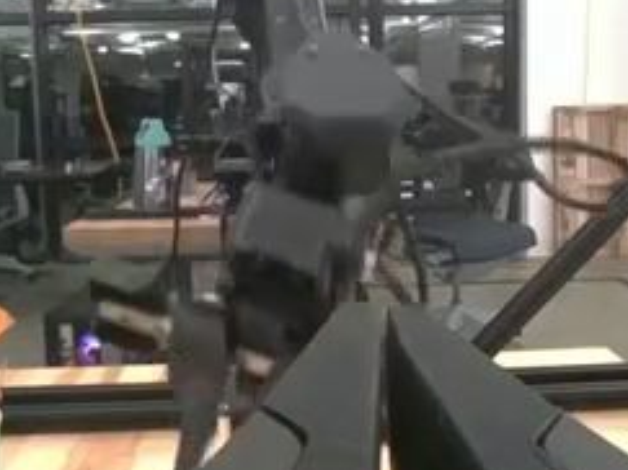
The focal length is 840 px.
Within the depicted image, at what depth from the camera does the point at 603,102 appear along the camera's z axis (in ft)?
13.17

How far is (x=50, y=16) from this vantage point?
13.538 feet

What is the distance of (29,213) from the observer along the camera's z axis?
161.75 inches

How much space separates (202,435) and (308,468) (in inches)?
12.71

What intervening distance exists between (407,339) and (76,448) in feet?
2.23

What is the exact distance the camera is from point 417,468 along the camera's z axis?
8.7 cm

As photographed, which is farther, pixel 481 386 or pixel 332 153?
pixel 332 153

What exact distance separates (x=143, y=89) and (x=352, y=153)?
3891mm

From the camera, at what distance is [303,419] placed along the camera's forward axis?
0.240 ft

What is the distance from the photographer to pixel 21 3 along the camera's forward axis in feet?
13.51

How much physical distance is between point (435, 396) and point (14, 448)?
0.71 m

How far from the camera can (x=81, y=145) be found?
4.19 meters

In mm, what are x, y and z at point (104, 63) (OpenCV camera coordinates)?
(-1041, -856, 4142)

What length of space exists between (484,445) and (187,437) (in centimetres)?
32.5

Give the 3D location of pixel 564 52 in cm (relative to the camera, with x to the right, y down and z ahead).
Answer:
(121.6, -88.4, 400.8)

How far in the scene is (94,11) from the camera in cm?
411.7

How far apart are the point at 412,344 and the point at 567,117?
164.31 inches

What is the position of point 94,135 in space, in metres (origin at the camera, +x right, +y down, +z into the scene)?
(-1.098, -0.499, 4.183)

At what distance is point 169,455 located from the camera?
694 millimetres
